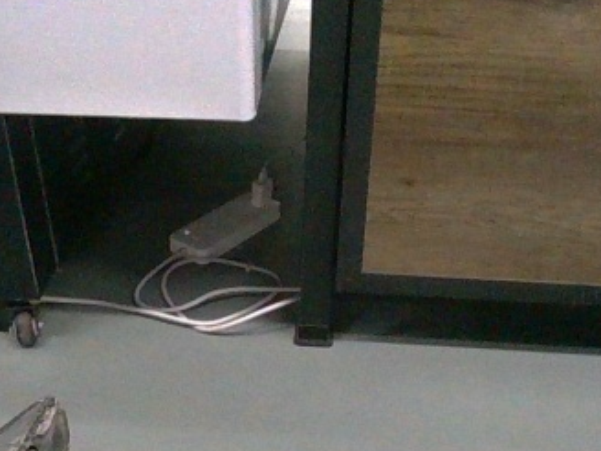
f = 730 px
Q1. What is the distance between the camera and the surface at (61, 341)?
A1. ~97cm

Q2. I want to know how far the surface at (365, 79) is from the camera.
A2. ~84cm

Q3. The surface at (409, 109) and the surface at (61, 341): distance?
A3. ~55cm

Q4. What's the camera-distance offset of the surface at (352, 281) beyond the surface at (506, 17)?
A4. ~16cm

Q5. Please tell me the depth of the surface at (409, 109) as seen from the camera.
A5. ~87cm

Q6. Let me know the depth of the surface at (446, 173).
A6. ~91cm

